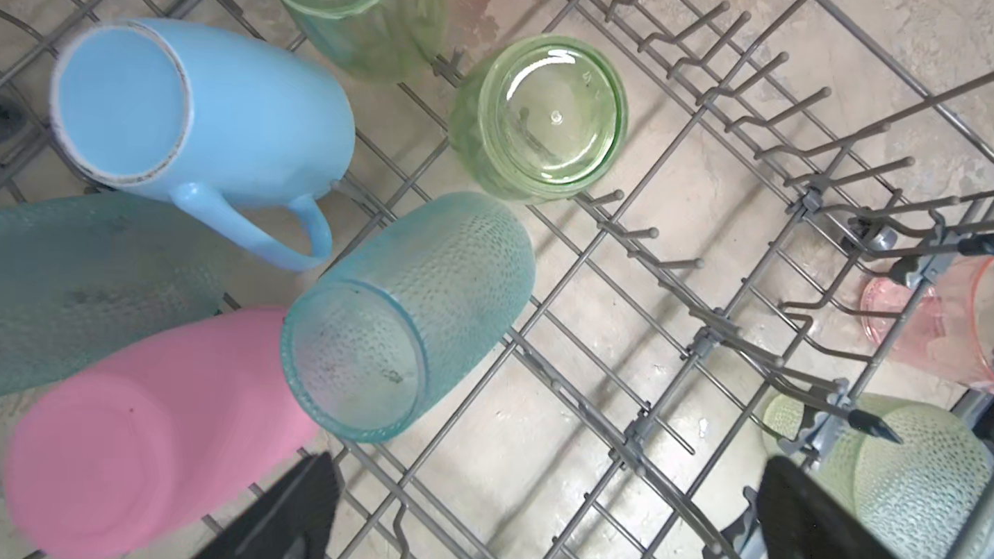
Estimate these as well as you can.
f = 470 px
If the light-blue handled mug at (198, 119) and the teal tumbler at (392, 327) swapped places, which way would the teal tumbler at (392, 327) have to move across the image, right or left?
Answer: left
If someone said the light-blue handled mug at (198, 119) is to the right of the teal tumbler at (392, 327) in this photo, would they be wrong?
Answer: yes
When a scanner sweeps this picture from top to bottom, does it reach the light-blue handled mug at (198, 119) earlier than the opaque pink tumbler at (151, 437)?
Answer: yes
